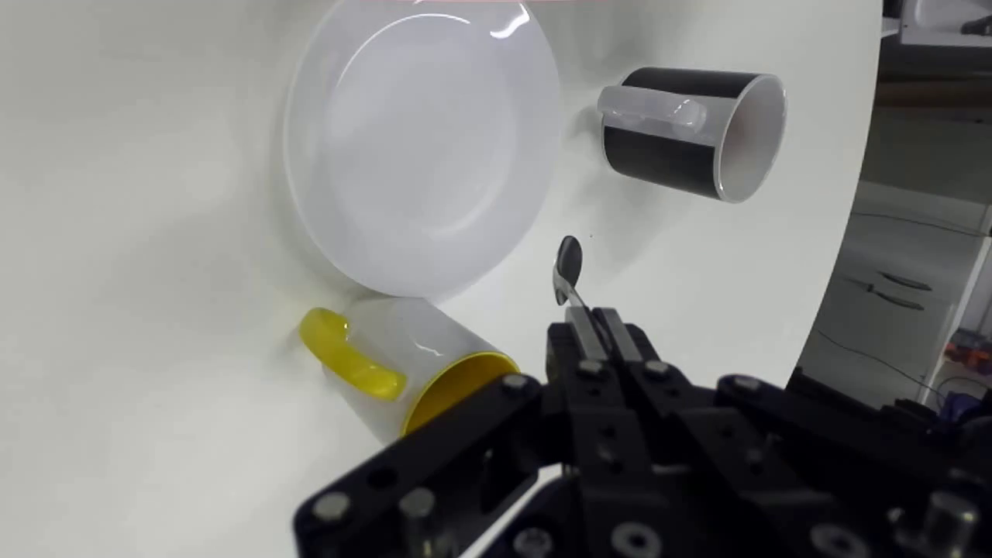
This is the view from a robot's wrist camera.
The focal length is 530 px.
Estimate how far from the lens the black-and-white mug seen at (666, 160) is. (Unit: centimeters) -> 37.7
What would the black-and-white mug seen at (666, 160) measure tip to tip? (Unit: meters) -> 0.132
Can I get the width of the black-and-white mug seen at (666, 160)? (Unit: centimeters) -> 8.5
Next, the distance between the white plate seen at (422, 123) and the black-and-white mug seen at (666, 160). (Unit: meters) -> 0.179
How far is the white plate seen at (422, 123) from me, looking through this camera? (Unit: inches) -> 12.2
